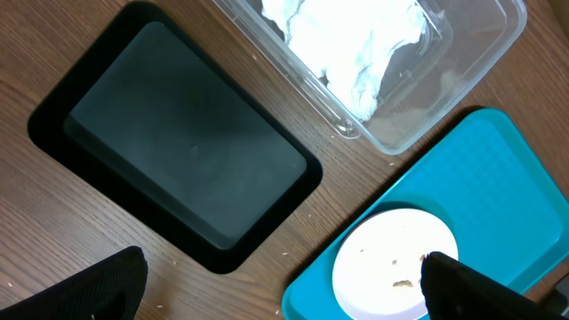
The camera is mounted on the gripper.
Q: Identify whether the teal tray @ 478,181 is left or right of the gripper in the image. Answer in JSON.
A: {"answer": "right"}
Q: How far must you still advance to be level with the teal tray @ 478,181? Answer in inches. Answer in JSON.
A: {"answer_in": 11}
